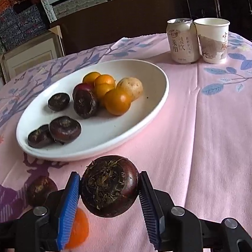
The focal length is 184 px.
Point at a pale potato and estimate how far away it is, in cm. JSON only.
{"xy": [132, 87], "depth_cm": 26.6}
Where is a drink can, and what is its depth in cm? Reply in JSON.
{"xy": [181, 40], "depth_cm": 30.9}
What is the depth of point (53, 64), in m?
0.594
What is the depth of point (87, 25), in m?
1.069
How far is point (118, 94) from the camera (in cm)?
24.7
